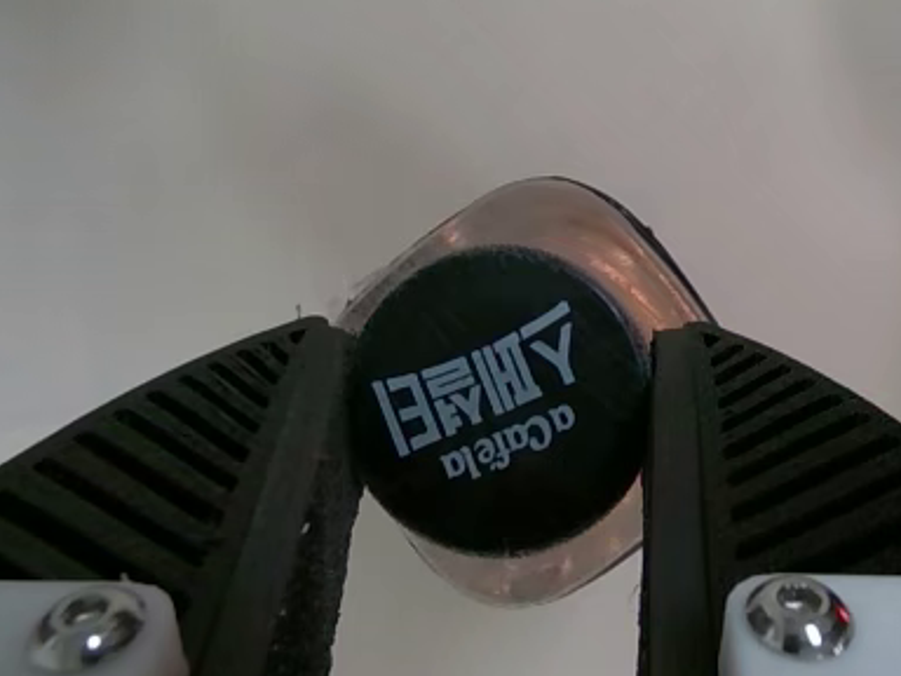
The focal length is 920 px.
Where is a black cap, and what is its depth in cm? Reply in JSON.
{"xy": [498, 379], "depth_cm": 11.7}
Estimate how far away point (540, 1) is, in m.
0.291
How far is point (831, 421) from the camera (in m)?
0.101
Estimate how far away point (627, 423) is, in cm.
11.6
